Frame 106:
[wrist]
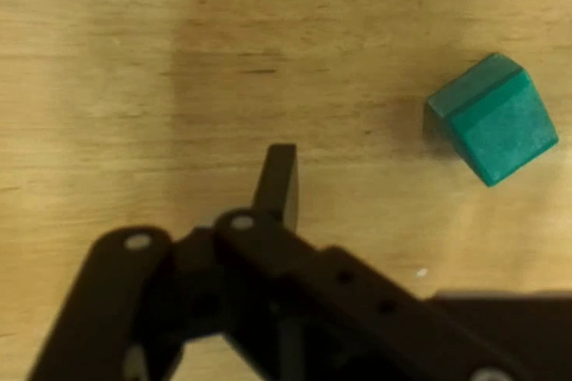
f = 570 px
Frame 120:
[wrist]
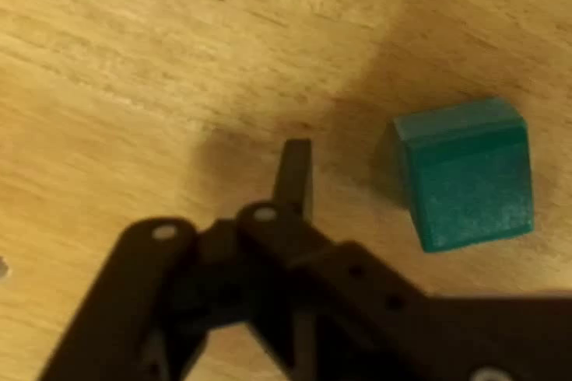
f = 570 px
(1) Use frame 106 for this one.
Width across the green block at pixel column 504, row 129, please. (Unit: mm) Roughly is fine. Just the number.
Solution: 35
